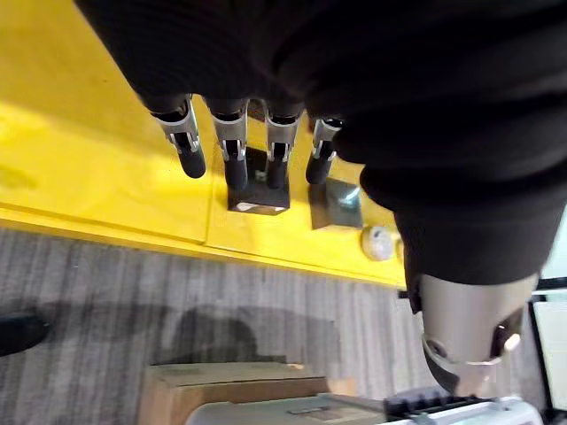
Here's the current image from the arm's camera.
Estimate the camera's range to the surface at <32, 139>.
=> around 312mm
Distance of the surface at <76, 184> from the lens?
=> around 327mm
What's the distance from my viewpoint to the surface at <25, 334>?
=> around 408mm
Let me know the depth of the surface at <12, 400>.
=> around 390mm
Estimate the true distance between the surface at <12, 400> and the surface at <25, 334>.
=> around 98mm
How much farther off is the surface at <38, 282> than the surface at <471, 231>?
=> around 383mm
